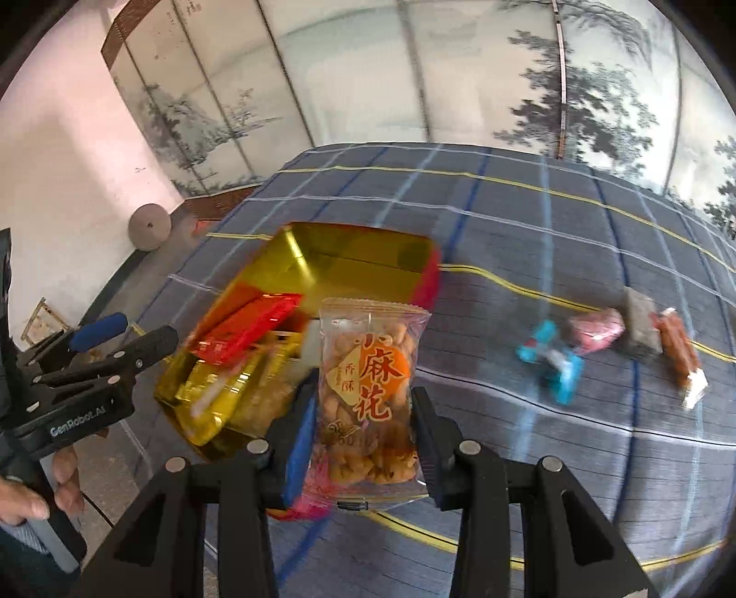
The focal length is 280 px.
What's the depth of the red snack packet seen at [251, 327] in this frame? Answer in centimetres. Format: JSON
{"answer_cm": 23.1}
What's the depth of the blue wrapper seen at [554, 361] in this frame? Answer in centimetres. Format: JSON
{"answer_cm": 16.3}
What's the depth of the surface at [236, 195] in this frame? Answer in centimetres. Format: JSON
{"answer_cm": 154.8}
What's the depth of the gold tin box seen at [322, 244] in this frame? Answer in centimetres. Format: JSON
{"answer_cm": 30.5}
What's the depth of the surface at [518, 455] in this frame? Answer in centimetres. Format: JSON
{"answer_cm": 15.1}
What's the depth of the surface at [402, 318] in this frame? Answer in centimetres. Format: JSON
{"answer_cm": 13.8}
